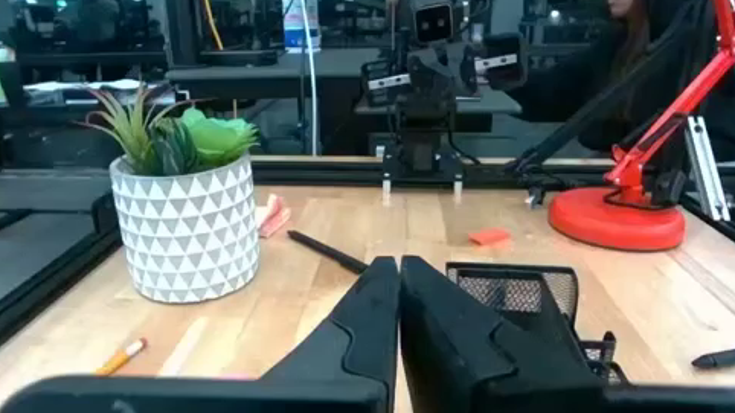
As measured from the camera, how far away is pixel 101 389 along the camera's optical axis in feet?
0.113

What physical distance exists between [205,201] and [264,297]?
0.359 ft

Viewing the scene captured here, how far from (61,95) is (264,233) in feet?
6.133

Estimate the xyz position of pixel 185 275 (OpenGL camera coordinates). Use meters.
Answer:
(-0.166, -0.062, -0.440)

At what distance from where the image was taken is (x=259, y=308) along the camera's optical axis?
1.478ft

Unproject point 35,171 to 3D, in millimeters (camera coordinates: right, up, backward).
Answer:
(-2395, 253, -3397)

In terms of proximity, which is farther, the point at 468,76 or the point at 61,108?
the point at 61,108

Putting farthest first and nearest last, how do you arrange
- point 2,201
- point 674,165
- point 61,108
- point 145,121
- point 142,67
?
point 142,67 > point 2,201 > point 61,108 > point 674,165 > point 145,121

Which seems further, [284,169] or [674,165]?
[284,169]

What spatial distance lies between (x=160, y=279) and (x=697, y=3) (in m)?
0.710

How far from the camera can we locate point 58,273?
46.6 cm

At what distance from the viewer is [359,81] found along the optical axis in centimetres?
105.1

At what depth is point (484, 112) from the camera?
1.043 metres

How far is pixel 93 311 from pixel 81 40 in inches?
139.84

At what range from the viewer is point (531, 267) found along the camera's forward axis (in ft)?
1.390

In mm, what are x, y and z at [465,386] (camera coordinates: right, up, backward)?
(12, -22, -62)

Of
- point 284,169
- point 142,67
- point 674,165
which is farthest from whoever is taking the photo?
point 142,67

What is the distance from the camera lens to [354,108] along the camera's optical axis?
1.063m

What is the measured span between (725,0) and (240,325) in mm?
627

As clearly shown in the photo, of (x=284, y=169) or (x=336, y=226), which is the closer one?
(x=336, y=226)

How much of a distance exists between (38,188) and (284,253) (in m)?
3.298

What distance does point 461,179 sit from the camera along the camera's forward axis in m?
0.742

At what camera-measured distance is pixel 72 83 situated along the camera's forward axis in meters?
2.111
